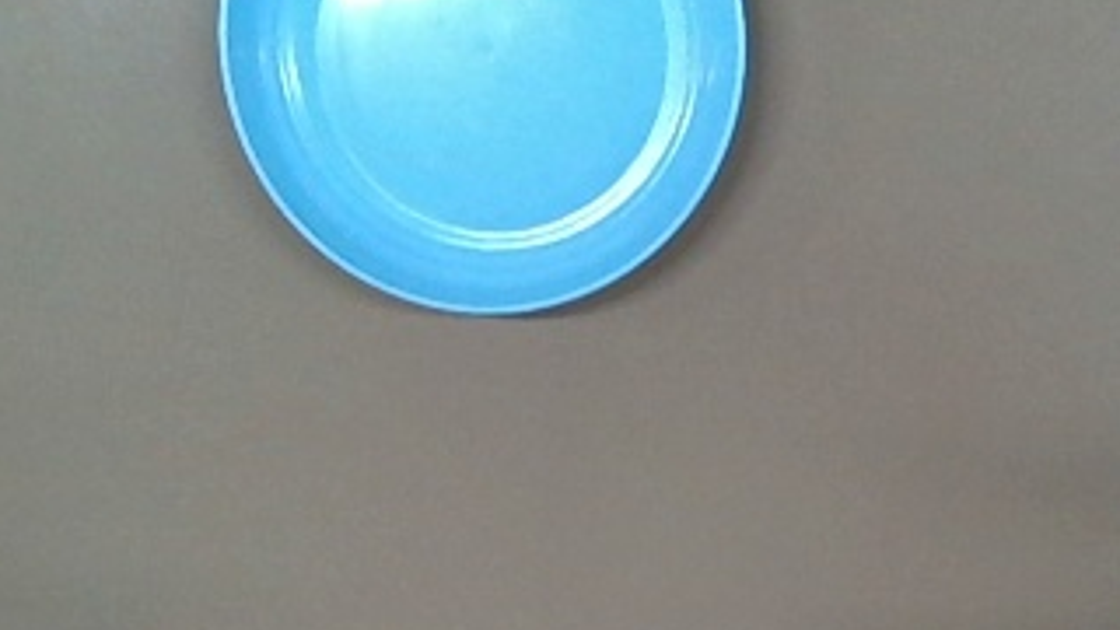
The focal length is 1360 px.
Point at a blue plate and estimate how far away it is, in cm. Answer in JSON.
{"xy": [477, 8], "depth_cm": 51.8}
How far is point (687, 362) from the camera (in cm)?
55.4
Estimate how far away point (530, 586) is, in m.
0.579
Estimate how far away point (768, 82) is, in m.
0.527
